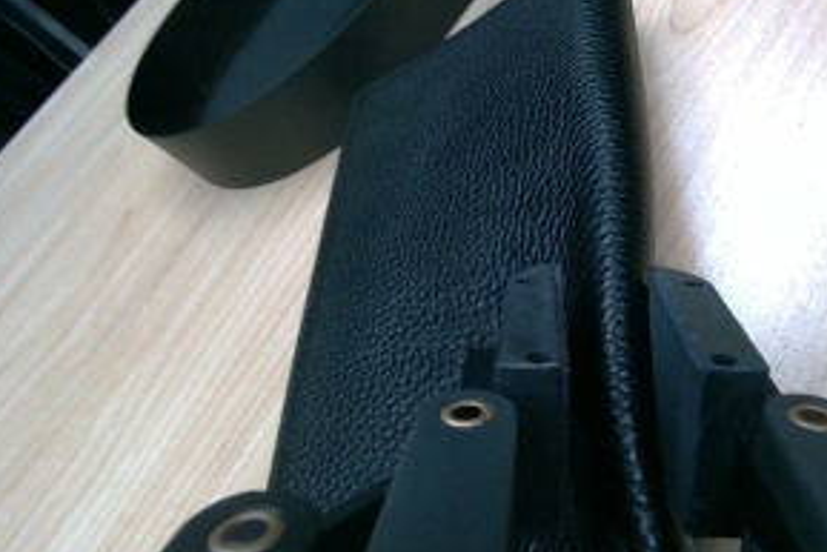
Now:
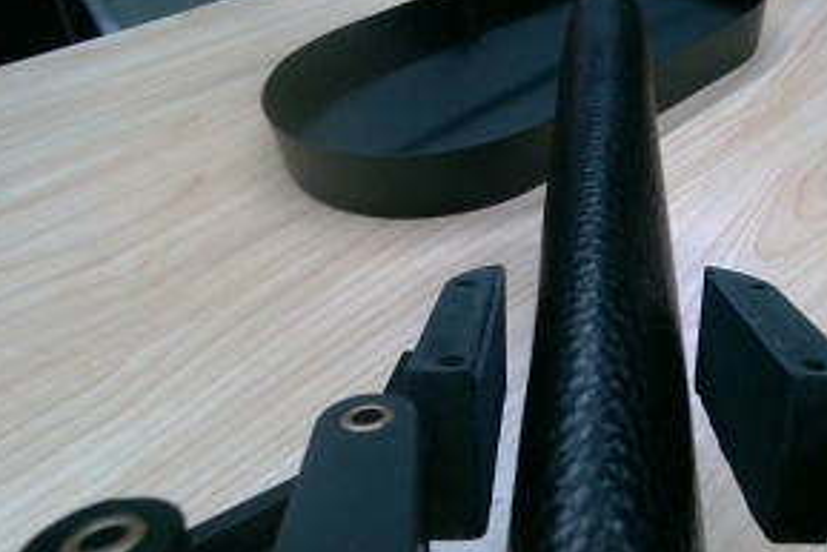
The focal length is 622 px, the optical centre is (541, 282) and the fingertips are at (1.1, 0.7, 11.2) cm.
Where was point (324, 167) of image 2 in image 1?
[222, 143]
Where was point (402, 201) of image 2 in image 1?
[299, 142]
